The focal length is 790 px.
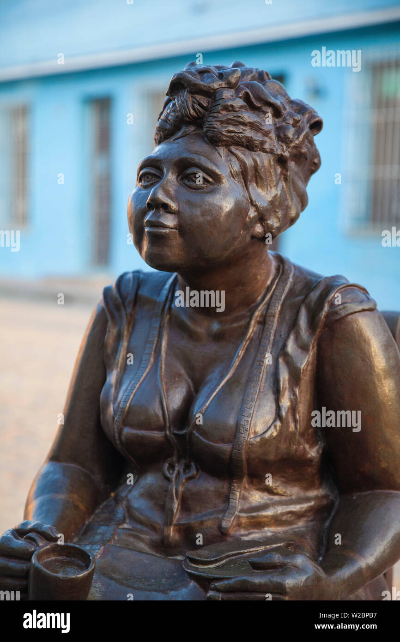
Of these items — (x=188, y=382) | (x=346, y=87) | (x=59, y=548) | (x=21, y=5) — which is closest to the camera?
(x=59, y=548)

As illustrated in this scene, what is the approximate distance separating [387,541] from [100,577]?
79 centimetres

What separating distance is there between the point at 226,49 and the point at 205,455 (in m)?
10.7

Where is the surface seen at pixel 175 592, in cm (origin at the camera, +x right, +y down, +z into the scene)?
(-7, 72, 212)

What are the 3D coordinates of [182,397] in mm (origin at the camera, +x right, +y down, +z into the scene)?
(-52, 229, 2377)

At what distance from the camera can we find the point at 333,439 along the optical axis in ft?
7.57

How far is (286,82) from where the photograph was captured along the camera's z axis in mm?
11711

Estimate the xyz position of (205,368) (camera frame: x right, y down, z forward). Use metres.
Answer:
(0.02, 0.14, 2.41)

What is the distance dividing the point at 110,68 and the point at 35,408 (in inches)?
328

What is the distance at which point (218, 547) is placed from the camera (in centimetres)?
214

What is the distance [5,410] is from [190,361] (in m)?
5.82

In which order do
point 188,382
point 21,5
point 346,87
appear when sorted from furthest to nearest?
point 21,5 > point 346,87 > point 188,382

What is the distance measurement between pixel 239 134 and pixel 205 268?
39 centimetres

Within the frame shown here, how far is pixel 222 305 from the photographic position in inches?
94.9

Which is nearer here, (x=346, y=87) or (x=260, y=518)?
(x=260, y=518)

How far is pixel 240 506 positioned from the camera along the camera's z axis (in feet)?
7.38

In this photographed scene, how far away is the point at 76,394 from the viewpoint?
101 inches

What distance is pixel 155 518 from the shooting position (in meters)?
2.34

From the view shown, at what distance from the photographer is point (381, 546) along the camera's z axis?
85.2 inches

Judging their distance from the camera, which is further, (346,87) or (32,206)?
(32,206)

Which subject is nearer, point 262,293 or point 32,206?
point 262,293

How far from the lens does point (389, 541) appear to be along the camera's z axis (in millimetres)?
2178

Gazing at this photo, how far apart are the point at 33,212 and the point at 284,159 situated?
1443cm
